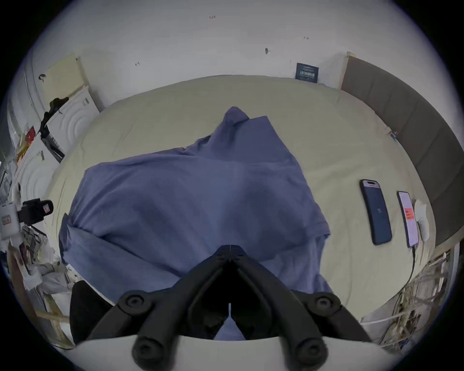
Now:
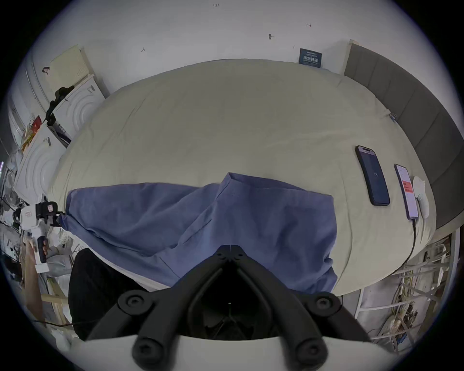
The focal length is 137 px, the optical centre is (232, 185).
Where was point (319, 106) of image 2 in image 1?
[322, 132]
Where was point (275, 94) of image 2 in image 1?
[275, 119]
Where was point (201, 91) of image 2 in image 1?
[194, 115]
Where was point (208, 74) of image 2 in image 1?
[203, 93]
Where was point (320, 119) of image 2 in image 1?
[324, 150]
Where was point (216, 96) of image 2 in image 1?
[210, 122]
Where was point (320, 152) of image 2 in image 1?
[325, 194]
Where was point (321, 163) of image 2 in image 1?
[325, 208]
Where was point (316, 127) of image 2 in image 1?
[321, 162]
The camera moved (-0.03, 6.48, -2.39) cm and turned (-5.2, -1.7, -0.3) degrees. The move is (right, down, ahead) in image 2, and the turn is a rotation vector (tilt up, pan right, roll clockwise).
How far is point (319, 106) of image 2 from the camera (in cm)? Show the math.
Match in image 1: (322, 132)
Lens distortion: too large to triangulate
Estimated depth ≈ 30.8 cm
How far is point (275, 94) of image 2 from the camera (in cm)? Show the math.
Match in image 1: (275, 119)
Lens distortion: too large to triangulate
Estimated depth ≈ 34.2 cm
